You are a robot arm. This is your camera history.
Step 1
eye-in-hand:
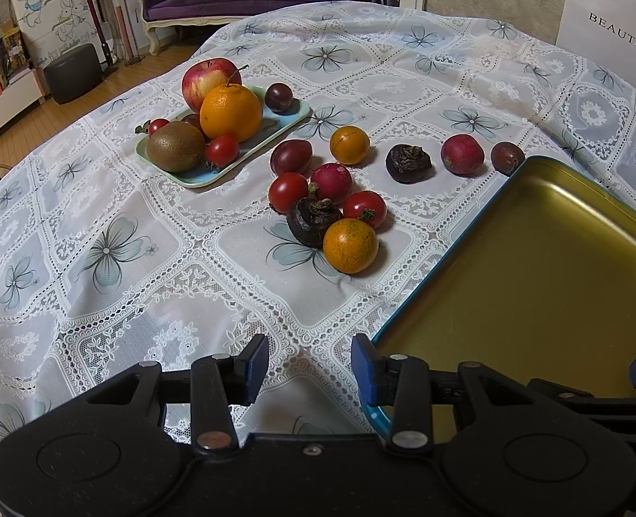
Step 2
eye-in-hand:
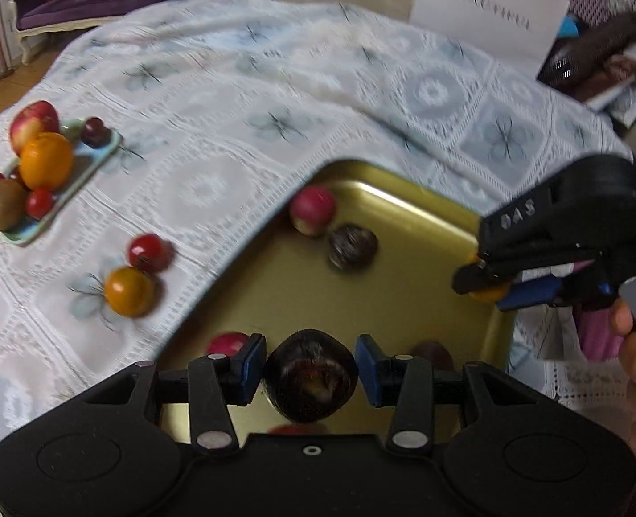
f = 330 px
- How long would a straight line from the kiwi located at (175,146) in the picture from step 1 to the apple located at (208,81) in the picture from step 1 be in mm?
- 101 mm
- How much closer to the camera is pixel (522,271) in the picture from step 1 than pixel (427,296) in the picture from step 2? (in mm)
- 43 mm
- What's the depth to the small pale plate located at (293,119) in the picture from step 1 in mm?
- 371 mm
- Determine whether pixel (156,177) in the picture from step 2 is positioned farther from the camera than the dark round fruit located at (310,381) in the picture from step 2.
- Yes
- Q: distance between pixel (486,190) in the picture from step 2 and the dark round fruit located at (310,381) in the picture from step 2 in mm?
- 413 mm
